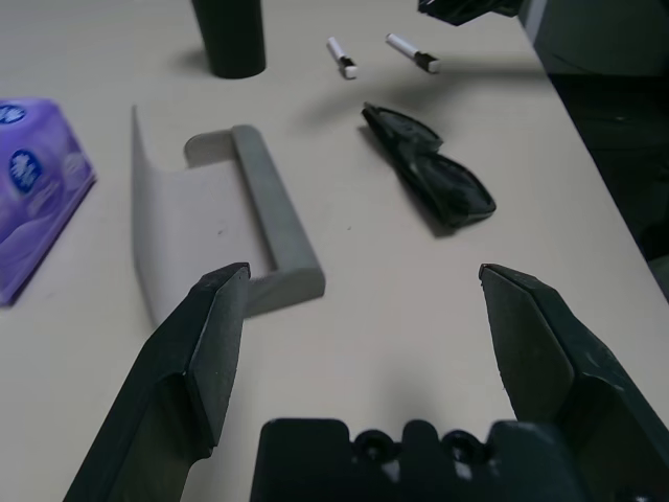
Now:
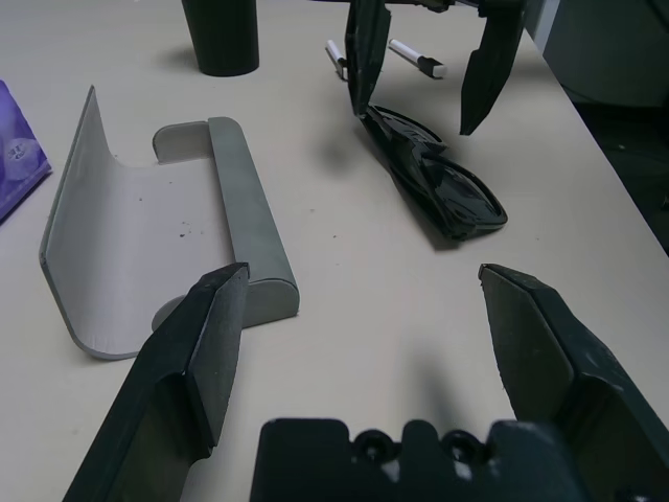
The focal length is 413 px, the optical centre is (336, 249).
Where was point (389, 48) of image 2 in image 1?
[387, 43]
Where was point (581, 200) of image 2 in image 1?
[561, 188]
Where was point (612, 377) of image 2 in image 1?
on the gripper
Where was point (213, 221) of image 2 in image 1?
[244, 218]
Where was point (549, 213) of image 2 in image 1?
[532, 201]
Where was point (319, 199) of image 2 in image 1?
[333, 195]
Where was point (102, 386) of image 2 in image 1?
hidden
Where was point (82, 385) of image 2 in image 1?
hidden
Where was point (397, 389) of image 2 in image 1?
[407, 350]
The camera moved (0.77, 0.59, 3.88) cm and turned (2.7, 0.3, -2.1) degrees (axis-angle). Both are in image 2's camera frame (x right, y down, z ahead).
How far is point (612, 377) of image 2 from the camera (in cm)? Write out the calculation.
Same point in image 1: it moves with the camera, so can't triangulate
Estimated depth ≈ 7.5 cm
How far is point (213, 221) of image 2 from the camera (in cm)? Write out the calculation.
Same point in image 1: (244, 218)
Lens distortion: small
Without the rotation = (244, 218) rotated by (-2.7, -0.3, 2.1) degrees = (243, 234)
Disparity in x = 243 − 213 = 30 px
Pixels from centre = 243 − 336 = -93 px
Depth = (focal length × move right − pixels from centre × move ahead) / disparity = (413 × 0.77 − (-93) × 3.88) / 30 = (318.01 − (-360.84)) / 30 = 678.85 / 30 = 22.6 cm
